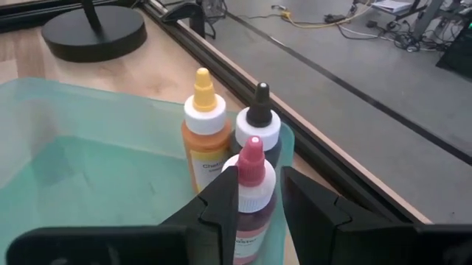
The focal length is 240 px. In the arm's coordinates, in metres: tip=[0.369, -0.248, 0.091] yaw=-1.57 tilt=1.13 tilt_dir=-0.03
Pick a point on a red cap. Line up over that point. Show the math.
Red cap: at (251, 169)
Going straight down, the gripper lands at: (259, 174)
Offset right in the image ≈ -0.004 m
Offset up in the image ≈ 0.000 m
Image right, in the arm's axes = (cos(yaw), sin(yaw)) = (cos(-1.57), sin(-1.57)) = (0.001, -1.000)
Image up, in the arm's axes = (-sin(yaw), cos(yaw)) = (1.000, 0.001)
Move = offset right · image right + offset up · image up = -0.004 · (0.001, -1.000) + 0.000 · (1.000, 0.001) = (0.000, 0.004) m
Target = tip + move = (0.369, -0.248) + (0.000, 0.004) = (0.369, -0.244) m
Length of the move = √(0.000² + 0.004²) = 0.004 m
Lined up already (within 0.02 m)? 0.004 < 0.02, so yes
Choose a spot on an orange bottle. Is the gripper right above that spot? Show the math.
Orange bottle: at (205, 124)
Going straight down, the gripper lands at: (259, 174)
Offset right in the image ≈ -0.029 m
Offset up in the image ≈ 0.044 m
Image right, in the arm's axes = (cos(yaw), sin(yaw)) = (cos(-1.57), sin(-1.57)) = (0.001, -1.000)
Image up, in the arm's axes = (-sin(yaw), cos(yaw)) = (1.000, 0.001)
Move = offset right · image right + offset up · image up = -0.029 · (0.001, -1.000) + 0.044 · (1.000, 0.001) = (0.044, 0.029) m
Target = tip + move = (0.369, -0.248) + (0.044, 0.029) = (0.413, -0.219) m
Length of the move = √(0.044² + 0.029²) = 0.053 m
Lined up (within 0.02 m)? 0.053 ≥ 0.02, so no
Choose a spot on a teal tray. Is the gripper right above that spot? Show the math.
Teal tray: at (94, 169)
Going straight down, the gripper lands at: (259, 174)
Offset right in the image ≈ -0.141 m
Offset up in the image ≈ 0.072 m
Image right, in the arm's axes = (cos(yaw), sin(yaw)) = (cos(-1.57), sin(-1.57)) = (0.001, -1.000)
Image up, in the arm's axes = (-sin(yaw), cos(yaw)) = (1.000, 0.001)
Move = offset right · image right + offset up · image up = -0.141 · (0.001, -1.000) + 0.072 · (1.000, 0.001) = (0.072, 0.141) m
Target = tip + move = (0.369, -0.248) + (0.072, 0.141) = (0.441, -0.107) m
Length of the move = √(0.072² + 0.141²) = 0.158 m
Lined up (within 0.02 m)? 0.158 ≥ 0.02, so no
